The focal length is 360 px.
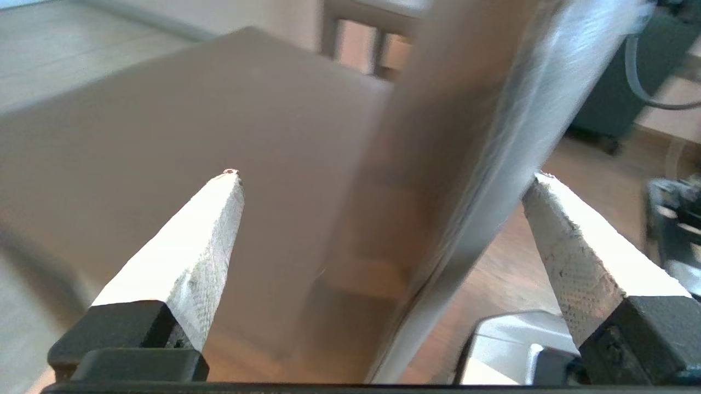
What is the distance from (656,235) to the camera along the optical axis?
0.539m

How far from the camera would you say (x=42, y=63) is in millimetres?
1655

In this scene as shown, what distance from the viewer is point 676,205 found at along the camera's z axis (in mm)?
564

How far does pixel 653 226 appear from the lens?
552 mm

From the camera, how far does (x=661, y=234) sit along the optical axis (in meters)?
0.531

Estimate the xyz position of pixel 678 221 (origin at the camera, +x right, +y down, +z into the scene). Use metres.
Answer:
(0.507, 0.033, 0.544)

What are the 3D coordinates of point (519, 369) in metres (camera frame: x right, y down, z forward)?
(0.271, 0.272, 0.566)

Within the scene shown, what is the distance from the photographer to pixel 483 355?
1.892 ft

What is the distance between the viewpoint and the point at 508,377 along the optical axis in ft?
1.829

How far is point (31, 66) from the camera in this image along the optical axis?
1624 mm

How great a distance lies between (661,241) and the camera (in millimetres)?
522
